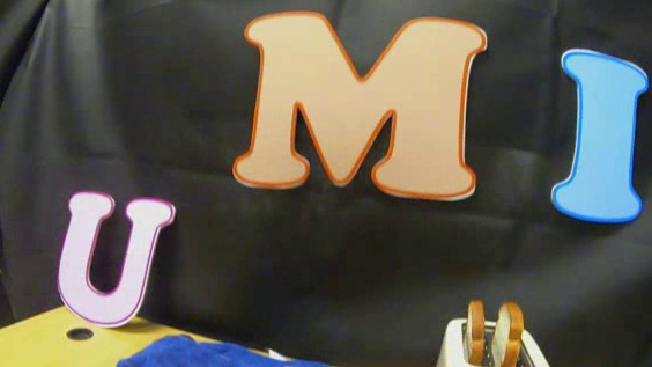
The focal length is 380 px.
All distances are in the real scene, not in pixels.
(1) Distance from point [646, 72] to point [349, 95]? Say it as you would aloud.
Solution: Five hundred twenty-four millimetres.
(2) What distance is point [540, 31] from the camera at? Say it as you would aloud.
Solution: Four hundred ninety-one millimetres.
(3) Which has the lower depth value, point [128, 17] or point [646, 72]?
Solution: Point [646, 72].
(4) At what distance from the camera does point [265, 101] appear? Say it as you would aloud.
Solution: Five hundred ninety-one millimetres.
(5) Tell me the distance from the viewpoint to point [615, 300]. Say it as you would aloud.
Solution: Four hundred nineteen millimetres.
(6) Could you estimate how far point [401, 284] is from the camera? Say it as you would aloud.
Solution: Five hundred fifty-nine millimetres.
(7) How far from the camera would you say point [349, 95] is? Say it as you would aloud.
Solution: Five hundred fifty-nine millimetres.
